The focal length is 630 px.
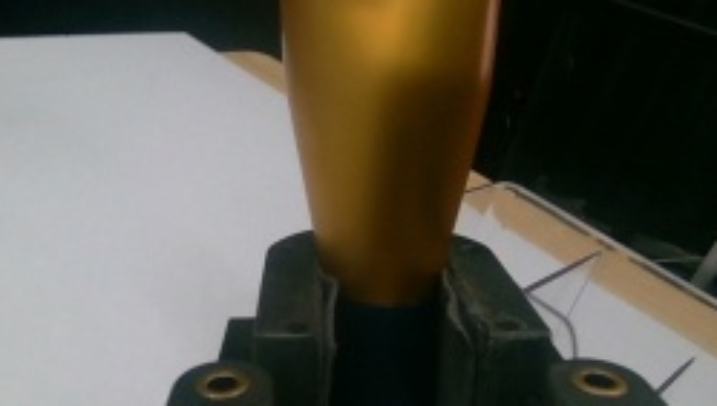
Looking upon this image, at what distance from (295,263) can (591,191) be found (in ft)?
6.902

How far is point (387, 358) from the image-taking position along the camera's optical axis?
8.8 cm

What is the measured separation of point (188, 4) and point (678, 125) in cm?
139.4

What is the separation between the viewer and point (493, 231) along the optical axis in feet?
0.776

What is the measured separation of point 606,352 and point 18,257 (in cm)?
26.0

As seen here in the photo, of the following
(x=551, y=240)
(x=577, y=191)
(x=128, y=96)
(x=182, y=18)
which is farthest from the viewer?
(x=577, y=191)

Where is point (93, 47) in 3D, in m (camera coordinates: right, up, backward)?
(-0.232, 0.136, -0.544)

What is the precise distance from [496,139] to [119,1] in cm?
95.0

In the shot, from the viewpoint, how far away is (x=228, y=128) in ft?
1.525

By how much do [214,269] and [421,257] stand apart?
24.7 centimetres

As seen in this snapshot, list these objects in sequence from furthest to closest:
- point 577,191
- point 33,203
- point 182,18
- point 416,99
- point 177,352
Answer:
point 577,191 > point 182,18 > point 33,203 > point 177,352 > point 416,99

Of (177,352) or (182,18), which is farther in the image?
(182,18)

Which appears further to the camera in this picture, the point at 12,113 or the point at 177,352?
the point at 12,113

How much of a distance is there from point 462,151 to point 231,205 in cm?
30.4

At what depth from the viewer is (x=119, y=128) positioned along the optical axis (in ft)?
1.401

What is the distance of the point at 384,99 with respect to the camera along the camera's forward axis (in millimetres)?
76

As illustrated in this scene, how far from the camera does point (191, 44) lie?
0.609 metres

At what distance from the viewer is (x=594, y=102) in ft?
6.418

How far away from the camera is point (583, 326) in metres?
0.228

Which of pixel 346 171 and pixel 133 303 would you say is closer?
pixel 346 171

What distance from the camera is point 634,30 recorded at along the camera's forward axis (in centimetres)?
108.6

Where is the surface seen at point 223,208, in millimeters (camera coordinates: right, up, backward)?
(-81, -4, -370)

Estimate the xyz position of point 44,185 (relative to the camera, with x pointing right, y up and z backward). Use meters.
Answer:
(-0.178, 0.010, -0.345)
